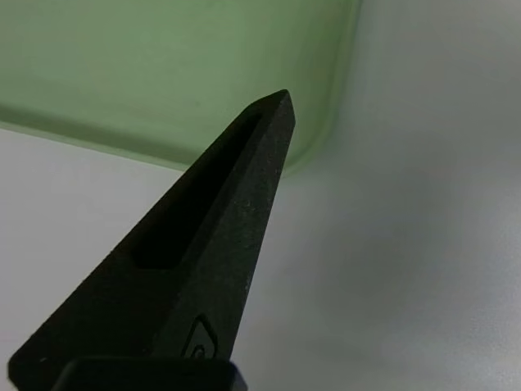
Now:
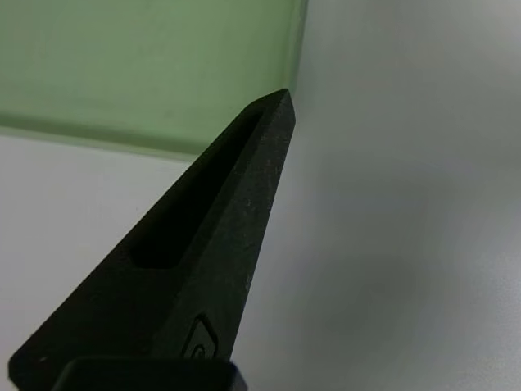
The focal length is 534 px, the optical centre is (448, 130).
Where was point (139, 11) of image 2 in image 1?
[184, 20]
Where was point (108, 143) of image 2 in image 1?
[147, 154]
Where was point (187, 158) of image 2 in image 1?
hidden
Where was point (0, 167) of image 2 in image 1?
[39, 167]
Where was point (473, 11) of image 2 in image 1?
out of view
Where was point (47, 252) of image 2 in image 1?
[83, 255]
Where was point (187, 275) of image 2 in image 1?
on the gripper
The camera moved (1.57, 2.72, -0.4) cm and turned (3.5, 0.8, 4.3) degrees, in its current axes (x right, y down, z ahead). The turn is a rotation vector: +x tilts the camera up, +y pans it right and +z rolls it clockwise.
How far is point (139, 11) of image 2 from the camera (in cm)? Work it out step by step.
In image 1: (184, 20)
Lens distortion: small
Without the rotation = (184, 20) rotated by (-3.5, -0.8, -4.3) degrees = (171, 73)
Disparity in y = 73 - 11 = 62 px
Pixels from centre = 73 - 130 = -57 px
Depth = (focal length * move down - pixels from centre * move ahead) / disparity = (534 * 2.72 - (-57) * (-0.4)) / 62 = (1452.48 - 22.8) / 62 = 1429.68 / 62 = 23.1 cm
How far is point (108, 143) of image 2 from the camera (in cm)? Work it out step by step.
In image 1: (147, 154)
Lens distortion: small
Without the rotation = (147, 154) rotated by (-3.5, -0.8, -4.3) degrees = (139, 210)
Disparity in y = 210 - 143 = 67 px
Pixels from centre = 210 - 130 = 80 px
Depth = (focal length * move down - pixels from centre * move ahead) / disparity = (534 * 2.72 - 80 * (-0.4)) / 67 = (1452.48 - (-32)) / 67 = 1484.48 / 67 = 22.2 cm
